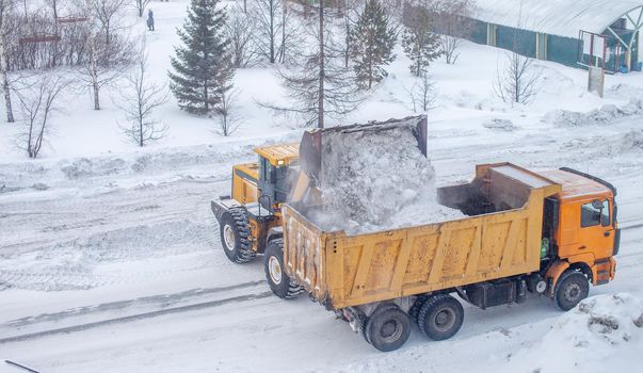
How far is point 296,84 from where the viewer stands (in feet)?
82.7

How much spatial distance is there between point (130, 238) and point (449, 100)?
59.6 feet

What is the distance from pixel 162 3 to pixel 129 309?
1586 inches

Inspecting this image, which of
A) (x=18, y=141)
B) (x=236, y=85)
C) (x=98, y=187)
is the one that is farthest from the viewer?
(x=236, y=85)

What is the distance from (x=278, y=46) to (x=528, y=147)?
16486mm

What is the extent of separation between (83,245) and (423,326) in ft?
26.1

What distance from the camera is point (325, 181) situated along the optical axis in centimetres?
1312

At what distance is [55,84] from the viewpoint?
90.6 ft

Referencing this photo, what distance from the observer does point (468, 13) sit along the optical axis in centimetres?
4350

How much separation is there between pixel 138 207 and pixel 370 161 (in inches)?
307

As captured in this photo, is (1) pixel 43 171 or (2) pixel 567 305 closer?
(2) pixel 567 305

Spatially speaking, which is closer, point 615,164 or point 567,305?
point 567,305

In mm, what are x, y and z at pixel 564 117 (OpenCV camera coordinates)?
(8172, -2312, 26672)

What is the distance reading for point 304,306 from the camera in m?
13.7

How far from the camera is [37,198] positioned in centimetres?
1967

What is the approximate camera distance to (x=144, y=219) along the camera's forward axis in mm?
18219

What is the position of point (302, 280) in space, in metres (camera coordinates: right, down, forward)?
(-0.30, 1.45, 12.20)

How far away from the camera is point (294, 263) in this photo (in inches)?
491

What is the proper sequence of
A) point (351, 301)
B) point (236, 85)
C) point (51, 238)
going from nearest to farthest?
point (351, 301) < point (51, 238) < point (236, 85)

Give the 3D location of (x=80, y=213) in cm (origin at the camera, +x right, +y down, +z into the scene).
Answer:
(-567, 64, 1867)

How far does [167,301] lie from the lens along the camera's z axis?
1410 centimetres

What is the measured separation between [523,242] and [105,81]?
2074 centimetres
